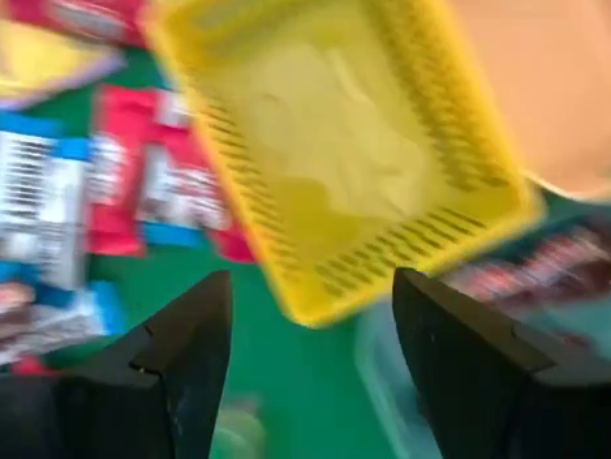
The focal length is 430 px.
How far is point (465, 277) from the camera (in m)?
0.201
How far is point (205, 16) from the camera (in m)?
0.192
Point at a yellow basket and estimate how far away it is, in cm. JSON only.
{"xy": [356, 144], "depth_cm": 23.0}
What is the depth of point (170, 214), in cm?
23.2
